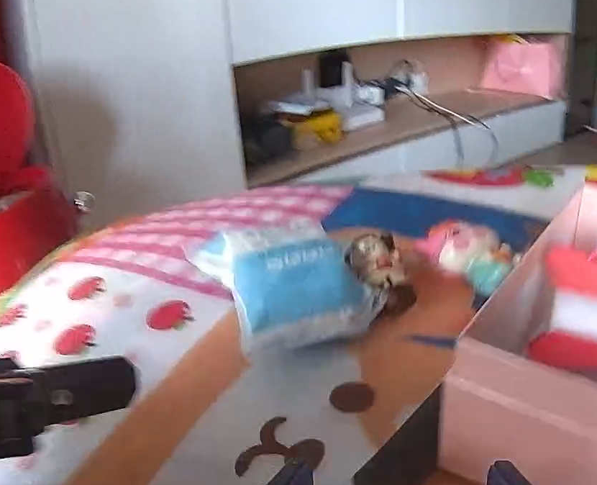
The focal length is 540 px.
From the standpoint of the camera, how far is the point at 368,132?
5.404ft

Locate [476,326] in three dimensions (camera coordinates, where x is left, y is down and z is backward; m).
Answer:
(-0.064, 0.030, -0.185)

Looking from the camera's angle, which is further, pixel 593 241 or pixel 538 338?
pixel 593 241

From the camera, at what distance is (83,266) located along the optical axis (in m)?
0.415

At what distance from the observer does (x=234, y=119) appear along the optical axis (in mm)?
1228

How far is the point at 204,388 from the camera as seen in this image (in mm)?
276

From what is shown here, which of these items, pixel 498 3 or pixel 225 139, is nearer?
pixel 225 139

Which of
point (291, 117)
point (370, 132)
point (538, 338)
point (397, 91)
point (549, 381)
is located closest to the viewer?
point (549, 381)

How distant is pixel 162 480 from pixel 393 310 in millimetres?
164

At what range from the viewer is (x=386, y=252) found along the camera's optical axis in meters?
0.332

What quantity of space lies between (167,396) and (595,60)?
8.705 feet

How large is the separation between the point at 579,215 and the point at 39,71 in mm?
975

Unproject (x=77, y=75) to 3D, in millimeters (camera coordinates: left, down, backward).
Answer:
(445, -342, -971)

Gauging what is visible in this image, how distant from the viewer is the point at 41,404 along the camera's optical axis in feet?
0.474

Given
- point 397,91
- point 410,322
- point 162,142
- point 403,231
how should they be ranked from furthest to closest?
1. point 397,91
2. point 162,142
3. point 403,231
4. point 410,322

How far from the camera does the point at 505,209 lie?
1.378ft

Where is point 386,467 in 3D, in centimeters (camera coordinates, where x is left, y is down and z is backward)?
(-3.4, 8.9, -19.9)

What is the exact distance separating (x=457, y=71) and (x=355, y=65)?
1.804 ft

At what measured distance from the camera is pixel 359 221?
1.393ft

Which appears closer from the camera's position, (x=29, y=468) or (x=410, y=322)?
(x=29, y=468)

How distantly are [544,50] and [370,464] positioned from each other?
86.56 inches

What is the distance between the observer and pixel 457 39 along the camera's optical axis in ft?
6.661

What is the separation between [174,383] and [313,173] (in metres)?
1.189
